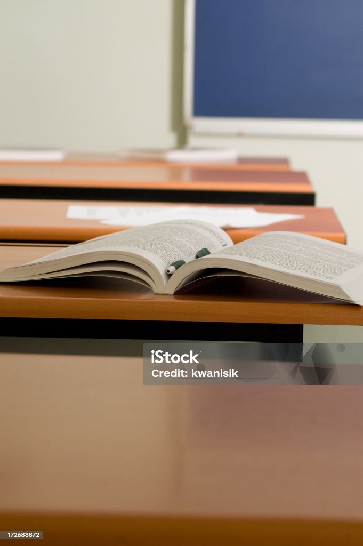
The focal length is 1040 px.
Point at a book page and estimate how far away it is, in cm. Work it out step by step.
Pixel: (134, 249)
Edge pixels: (0, 275), (227, 236)
Span in the image = √((227 − 0)² + (275 − 236)²) = 230 px
True span ≈ 22.5 cm
Distance from the camera = focal length × true span ÷ span in the image = 1040 × 22.5 ÷ 230 = 101.7 cm
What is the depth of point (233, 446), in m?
0.680
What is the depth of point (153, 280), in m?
0.974
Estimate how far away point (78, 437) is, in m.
0.689
